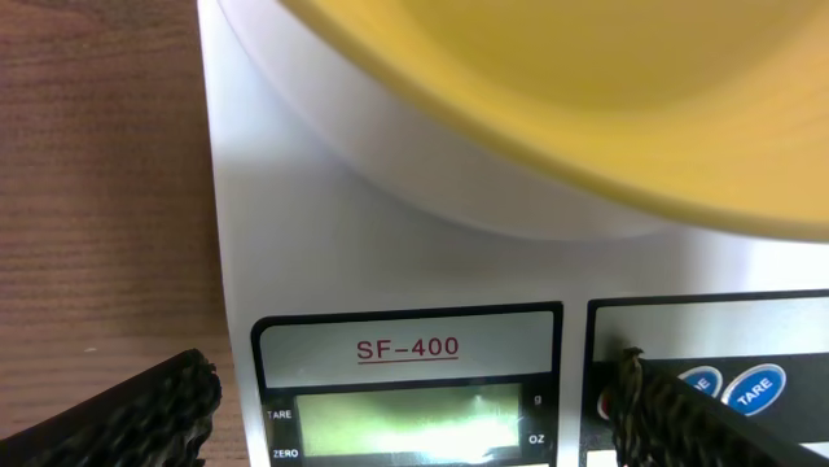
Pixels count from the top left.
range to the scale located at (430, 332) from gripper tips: 0.013 meters.
